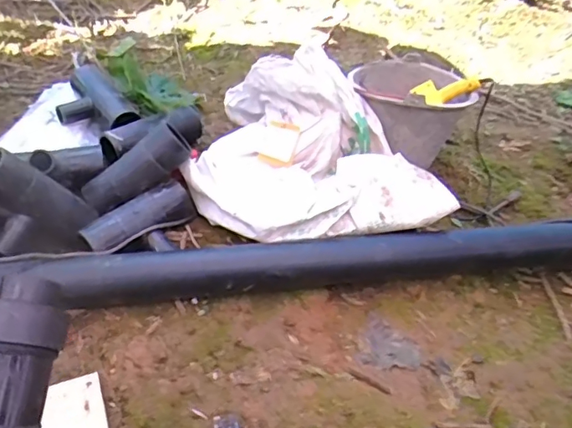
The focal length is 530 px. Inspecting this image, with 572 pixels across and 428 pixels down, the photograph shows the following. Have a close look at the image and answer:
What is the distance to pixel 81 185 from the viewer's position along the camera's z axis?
1.119m

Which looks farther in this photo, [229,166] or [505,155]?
[505,155]

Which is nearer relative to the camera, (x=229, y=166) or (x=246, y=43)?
(x=229, y=166)

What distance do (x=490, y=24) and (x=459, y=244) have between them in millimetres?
1278

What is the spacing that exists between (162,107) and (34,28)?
0.829 m

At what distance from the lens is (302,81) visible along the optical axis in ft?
4.227

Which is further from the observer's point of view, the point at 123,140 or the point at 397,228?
the point at 123,140

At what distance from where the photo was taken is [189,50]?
177.2 cm

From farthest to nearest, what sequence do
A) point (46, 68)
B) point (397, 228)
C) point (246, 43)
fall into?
point (246, 43), point (46, 68), point (397, 228)

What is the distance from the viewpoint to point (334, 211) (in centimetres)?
104.9

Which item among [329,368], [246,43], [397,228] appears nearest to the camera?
[329,368]

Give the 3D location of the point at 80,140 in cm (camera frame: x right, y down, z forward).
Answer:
(-50.2, -18.1, 129.0)

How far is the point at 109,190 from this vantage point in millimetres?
1094

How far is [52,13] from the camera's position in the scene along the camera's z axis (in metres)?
1.869

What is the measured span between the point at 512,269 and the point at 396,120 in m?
0.425

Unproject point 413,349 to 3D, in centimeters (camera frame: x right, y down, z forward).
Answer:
(23.6, 25.1, 97.4)

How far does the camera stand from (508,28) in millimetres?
2009

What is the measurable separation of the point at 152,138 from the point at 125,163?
8.2 centimetres

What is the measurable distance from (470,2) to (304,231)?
161.7 centimetres

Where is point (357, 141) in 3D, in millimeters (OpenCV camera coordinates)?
(170, -172, 1253)

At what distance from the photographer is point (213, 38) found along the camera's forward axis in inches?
73.15

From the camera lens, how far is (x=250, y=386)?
0.884 m

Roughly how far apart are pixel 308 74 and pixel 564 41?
1.310 m
